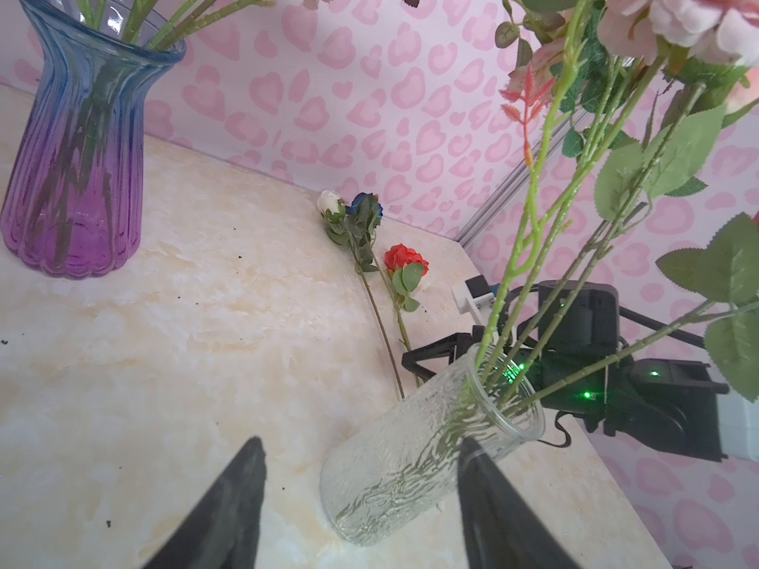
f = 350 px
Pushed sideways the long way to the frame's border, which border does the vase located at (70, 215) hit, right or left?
Right

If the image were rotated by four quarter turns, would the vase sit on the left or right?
Left

